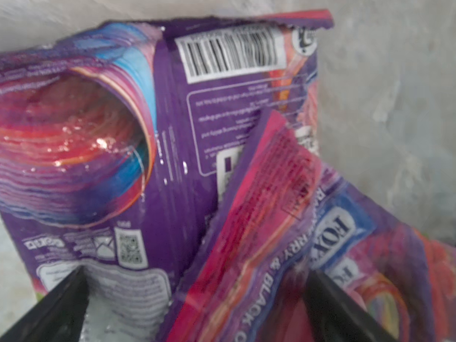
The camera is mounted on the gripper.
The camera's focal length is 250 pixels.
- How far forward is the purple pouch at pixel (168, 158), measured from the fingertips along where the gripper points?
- roughly 0.2 in
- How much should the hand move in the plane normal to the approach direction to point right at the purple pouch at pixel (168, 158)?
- left by 0.4 in and up by 1.9 in
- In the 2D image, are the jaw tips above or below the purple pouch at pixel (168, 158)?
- below
